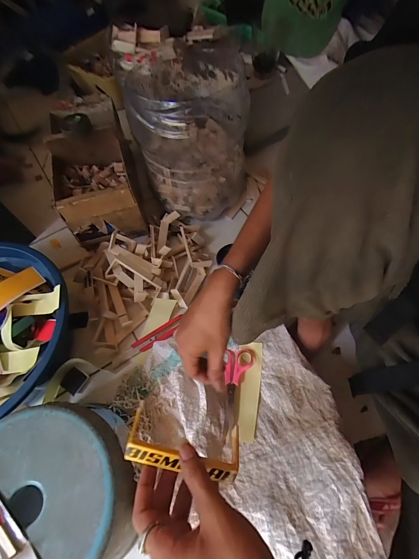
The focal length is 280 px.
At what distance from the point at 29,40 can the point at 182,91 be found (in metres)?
0.590

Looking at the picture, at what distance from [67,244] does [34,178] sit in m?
0.263

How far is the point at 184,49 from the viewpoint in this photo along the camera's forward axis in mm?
594

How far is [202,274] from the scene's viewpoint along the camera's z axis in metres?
0.666

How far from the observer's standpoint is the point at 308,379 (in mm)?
469

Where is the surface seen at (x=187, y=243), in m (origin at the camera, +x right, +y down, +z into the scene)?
(-0.051, -0.085, 0.667)

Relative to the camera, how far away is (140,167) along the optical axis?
86.7 cm

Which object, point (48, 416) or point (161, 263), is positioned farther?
point (161, 263)

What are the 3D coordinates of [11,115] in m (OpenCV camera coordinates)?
(-0.693, -0.574, 0.991)

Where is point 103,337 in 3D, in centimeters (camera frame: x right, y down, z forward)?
(-21.8, 12.0, 58.5)

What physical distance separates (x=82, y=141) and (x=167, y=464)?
0.621 metres

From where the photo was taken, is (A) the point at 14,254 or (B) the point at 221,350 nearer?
(B) the point at 221,350

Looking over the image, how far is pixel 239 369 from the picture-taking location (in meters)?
0.484

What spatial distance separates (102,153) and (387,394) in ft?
2.344

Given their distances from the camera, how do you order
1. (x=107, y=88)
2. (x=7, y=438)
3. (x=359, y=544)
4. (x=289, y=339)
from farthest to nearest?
(x=107, y=88) > (x=289, y=339) > (x=7, y=438) > (x=359, y=544)

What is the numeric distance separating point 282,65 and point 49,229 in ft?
2.308

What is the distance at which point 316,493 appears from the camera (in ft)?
1.176

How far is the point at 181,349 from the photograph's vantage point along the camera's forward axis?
1.257 ft

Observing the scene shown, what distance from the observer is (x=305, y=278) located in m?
0.290

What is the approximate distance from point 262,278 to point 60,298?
0.385 meters

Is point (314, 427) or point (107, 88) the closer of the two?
point (314, 427)

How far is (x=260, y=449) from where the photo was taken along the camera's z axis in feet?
1.345

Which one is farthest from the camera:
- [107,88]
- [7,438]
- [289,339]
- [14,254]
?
[107,88]
